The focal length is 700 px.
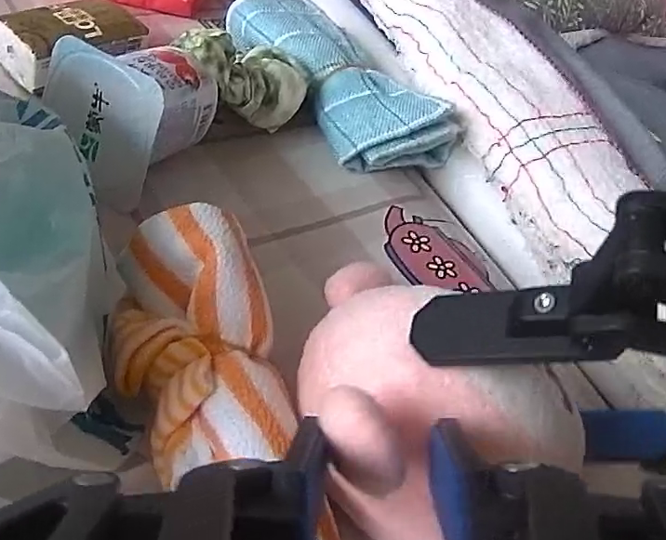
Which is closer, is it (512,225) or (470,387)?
(470,387)

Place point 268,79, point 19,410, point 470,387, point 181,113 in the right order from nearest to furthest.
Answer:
point 19,410
point 470,387
point 181,113
point 268,79

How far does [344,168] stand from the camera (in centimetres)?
33.4

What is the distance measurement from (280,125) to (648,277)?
224 mm

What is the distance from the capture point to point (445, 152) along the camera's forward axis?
342 millimetres

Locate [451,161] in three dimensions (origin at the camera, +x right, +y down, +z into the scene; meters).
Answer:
(0.059, -0.055, 0.342)

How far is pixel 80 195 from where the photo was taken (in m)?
0.18

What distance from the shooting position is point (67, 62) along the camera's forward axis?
257mm

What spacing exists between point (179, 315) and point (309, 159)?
15.2 centimetres

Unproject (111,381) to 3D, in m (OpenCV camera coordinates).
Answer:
(-0.063, 0.031, 0.187)

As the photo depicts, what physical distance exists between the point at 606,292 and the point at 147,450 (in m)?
0.13

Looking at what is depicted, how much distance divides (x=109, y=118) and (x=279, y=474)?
0.19 m

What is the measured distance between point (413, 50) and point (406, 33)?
0.048 ft

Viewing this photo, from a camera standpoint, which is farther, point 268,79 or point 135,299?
point 268,79

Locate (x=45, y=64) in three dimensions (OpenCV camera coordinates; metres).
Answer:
(-0.138, -0.097, 0.300)

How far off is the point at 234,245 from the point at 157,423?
60mm

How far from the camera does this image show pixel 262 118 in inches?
12.70

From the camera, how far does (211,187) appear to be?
0.30 m

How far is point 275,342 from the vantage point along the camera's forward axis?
24.4 cm

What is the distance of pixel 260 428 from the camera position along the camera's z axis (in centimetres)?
17.2

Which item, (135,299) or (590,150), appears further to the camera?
(590,150)

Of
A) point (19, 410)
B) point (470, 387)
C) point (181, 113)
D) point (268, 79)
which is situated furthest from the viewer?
point (268, 79)

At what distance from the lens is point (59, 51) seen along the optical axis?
0.26 m
